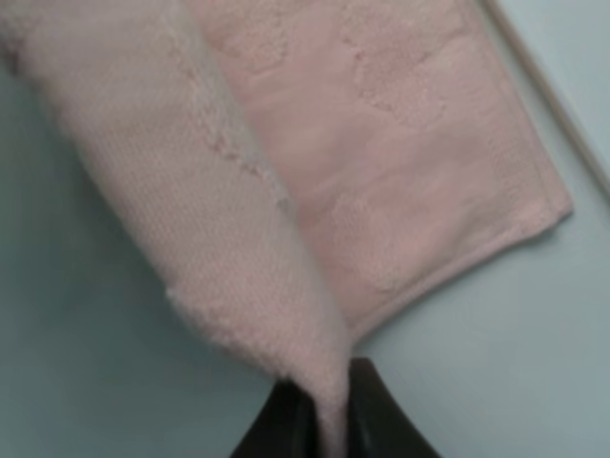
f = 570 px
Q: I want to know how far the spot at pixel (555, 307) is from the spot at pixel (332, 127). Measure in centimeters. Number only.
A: 10.9
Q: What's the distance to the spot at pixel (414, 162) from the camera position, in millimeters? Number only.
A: 209
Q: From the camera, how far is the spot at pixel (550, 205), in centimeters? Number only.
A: 21.6
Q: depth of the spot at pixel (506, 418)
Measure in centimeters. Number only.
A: 22.0
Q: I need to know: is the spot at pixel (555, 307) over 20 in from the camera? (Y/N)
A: N.
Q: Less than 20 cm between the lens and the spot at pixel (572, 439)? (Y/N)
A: Y.
